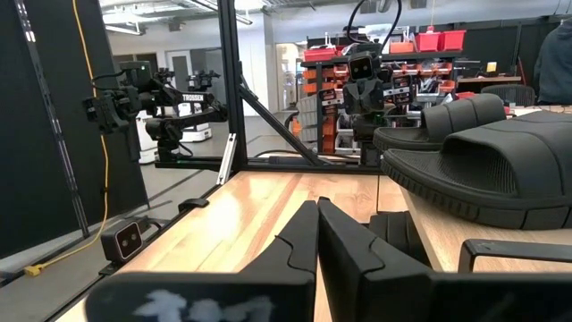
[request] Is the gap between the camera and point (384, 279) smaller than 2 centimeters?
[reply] No
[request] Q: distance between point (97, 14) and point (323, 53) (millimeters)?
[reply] 1647 millimeters
